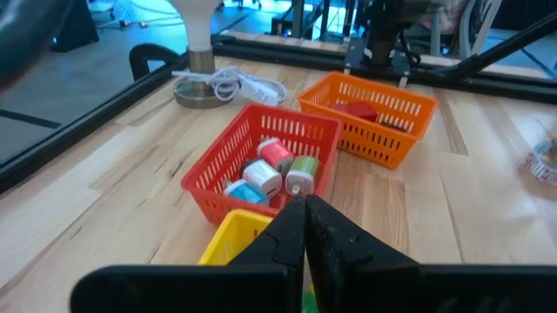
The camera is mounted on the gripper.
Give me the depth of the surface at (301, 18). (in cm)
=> Around 179.9 cm.
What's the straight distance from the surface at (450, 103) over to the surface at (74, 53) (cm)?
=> Around 341.9 cm, point to point.
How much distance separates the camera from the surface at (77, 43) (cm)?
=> It's about 285.3 cm away.
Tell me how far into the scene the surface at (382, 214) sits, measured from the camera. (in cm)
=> Somewhere near 28.5 cm.
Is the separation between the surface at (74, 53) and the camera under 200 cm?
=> no
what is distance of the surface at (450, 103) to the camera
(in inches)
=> Maybe 19.0 in.
